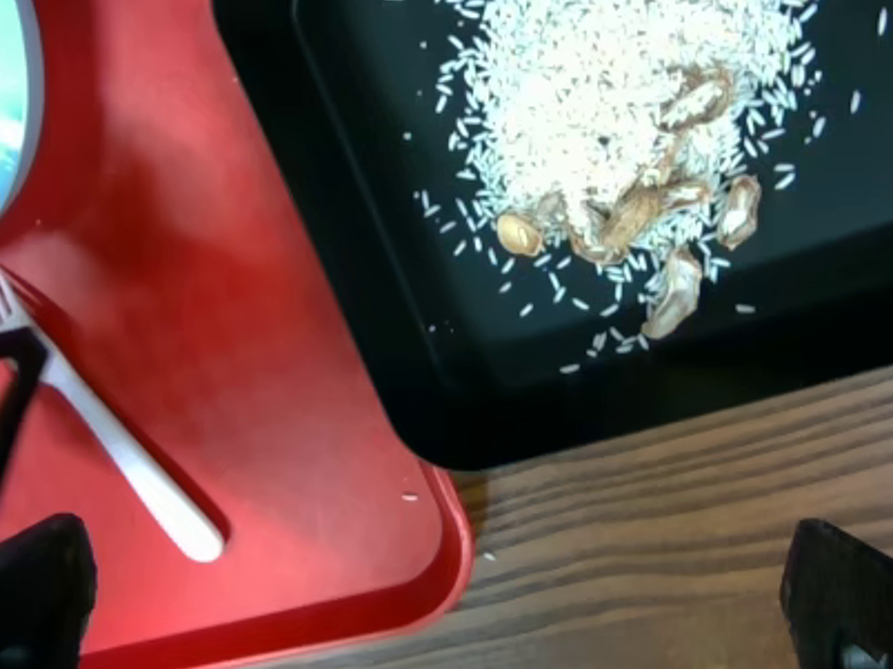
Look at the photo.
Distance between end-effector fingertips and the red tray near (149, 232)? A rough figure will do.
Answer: ~23 cm
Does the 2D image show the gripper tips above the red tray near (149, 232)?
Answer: no
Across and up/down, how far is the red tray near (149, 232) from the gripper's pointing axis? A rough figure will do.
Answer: left: 12 cm / down: 3 cm
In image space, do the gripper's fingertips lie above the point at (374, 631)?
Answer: yes
